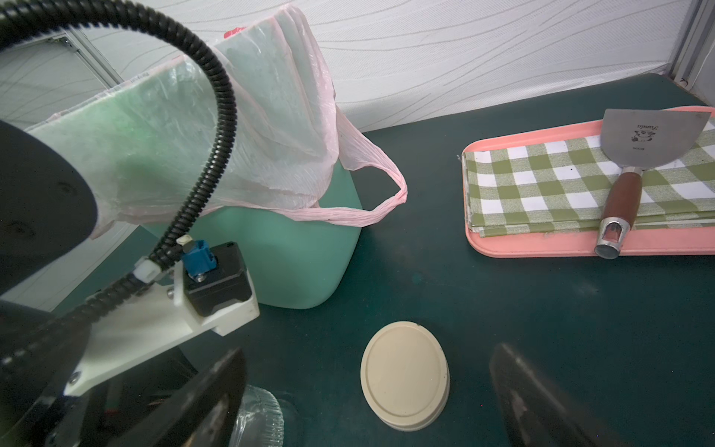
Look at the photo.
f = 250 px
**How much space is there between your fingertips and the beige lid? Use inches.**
around 6.2 inches

